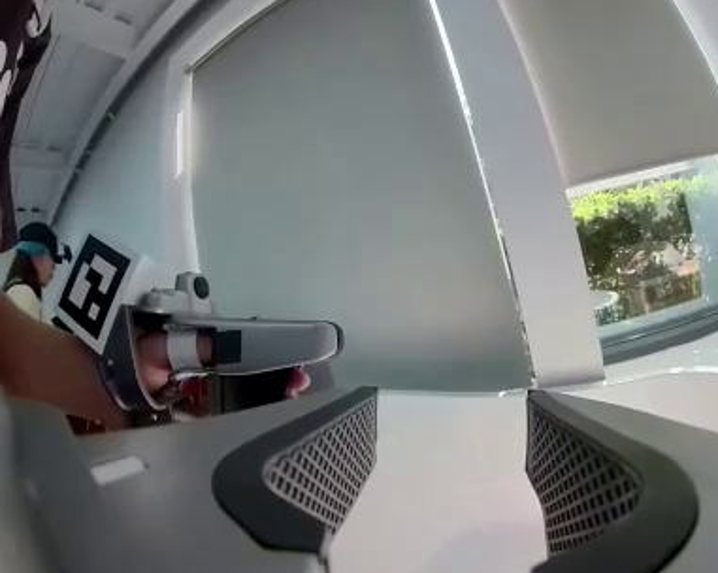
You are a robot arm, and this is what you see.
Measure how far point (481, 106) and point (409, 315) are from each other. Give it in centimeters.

Around 73.4 cm.

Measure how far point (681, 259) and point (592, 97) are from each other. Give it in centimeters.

Around 73.6 cm.

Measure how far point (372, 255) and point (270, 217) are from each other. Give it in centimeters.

Around 53.6 cm.

